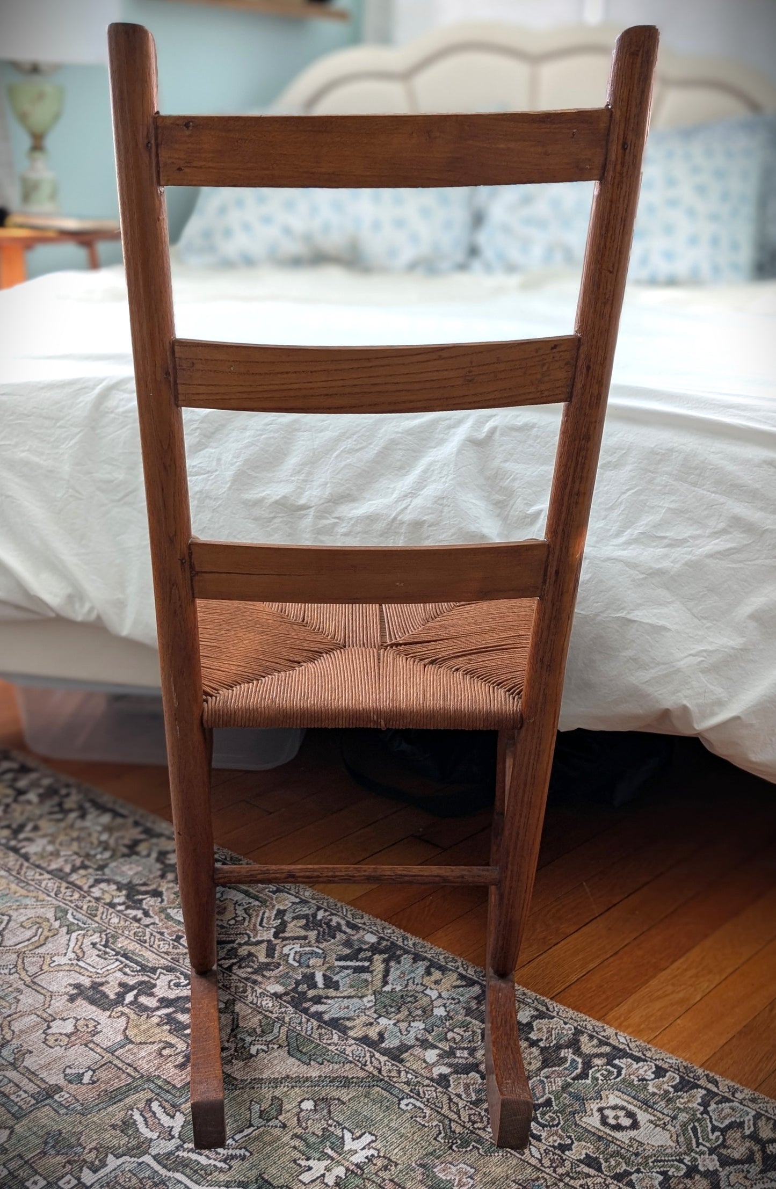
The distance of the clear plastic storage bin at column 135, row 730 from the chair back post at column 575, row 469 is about 116 cm.
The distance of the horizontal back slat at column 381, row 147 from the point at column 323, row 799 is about 114 cm.
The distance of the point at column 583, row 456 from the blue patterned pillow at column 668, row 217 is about 192 cm.
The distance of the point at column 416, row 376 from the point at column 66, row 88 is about 255 cm.
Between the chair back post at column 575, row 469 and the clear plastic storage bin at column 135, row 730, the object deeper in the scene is the clear plastic storage bin.
